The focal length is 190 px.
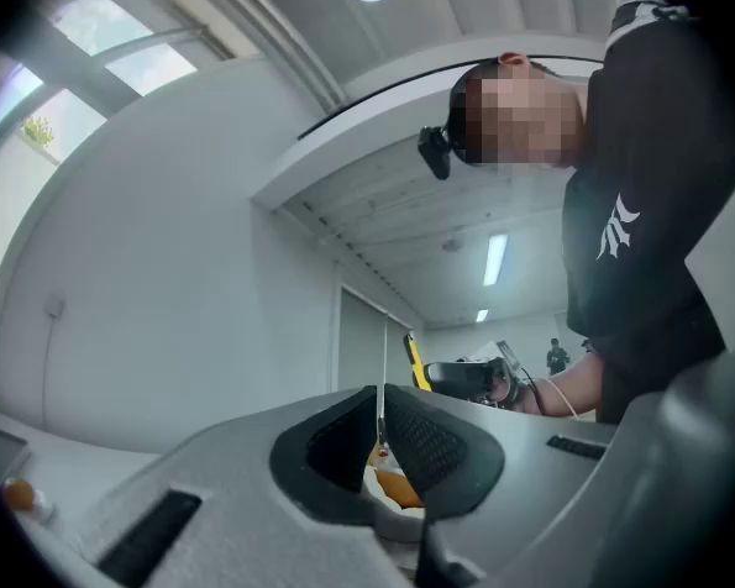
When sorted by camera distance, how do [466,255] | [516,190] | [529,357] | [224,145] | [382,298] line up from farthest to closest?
[529,357]
[382,298]
[466,255]
[516,190]
[224,145]

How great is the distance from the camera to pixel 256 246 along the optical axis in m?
1.347

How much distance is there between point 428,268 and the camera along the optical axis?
2877 mm

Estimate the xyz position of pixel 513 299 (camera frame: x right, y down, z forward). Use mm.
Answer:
(3565, 129, 3895)

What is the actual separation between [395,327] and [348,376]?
2.031 metres

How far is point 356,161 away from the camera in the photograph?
1374mm

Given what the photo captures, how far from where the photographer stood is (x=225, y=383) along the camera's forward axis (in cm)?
95.2

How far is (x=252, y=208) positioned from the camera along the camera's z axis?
1.340 m

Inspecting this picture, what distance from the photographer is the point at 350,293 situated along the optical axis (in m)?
2.848

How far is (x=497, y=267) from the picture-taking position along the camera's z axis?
2154 mm

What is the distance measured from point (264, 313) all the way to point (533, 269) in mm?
4087

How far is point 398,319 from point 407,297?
0.577 m

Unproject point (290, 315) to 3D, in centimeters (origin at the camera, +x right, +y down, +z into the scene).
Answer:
(-67.4, 19.0, 156.9)

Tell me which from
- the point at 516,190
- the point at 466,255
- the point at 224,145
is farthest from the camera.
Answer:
the point at 466,255

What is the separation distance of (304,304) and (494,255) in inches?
87.06

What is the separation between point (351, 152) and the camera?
41.16 inches

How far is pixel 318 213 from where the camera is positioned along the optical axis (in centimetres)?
188.4

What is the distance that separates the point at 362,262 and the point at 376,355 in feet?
5.539

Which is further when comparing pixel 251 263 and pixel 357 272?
pixel 357 272

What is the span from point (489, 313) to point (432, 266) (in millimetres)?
3324

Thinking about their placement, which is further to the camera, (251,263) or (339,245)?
(339,245)

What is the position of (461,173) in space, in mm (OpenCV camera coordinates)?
(850, -1097, 1422)

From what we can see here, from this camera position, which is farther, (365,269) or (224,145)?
(365,269)
